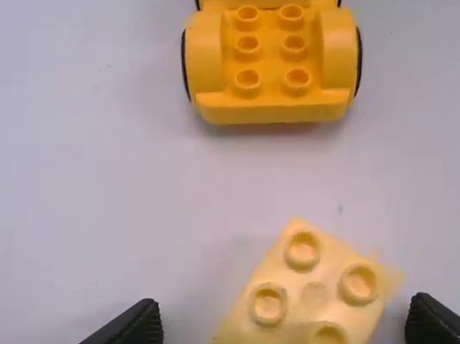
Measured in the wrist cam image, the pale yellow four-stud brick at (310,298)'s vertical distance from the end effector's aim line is 0.010 metres up.
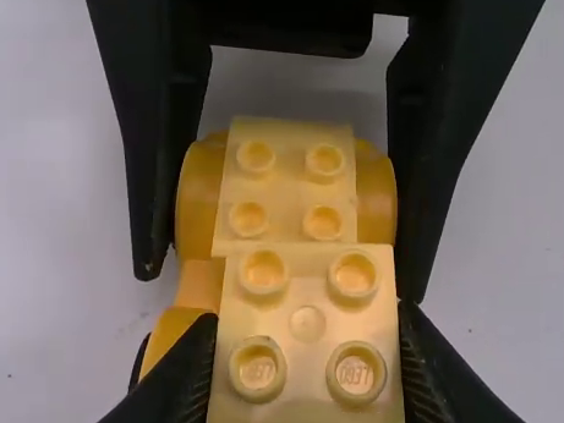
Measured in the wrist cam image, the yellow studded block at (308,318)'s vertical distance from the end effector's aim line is 0.010 metres up.
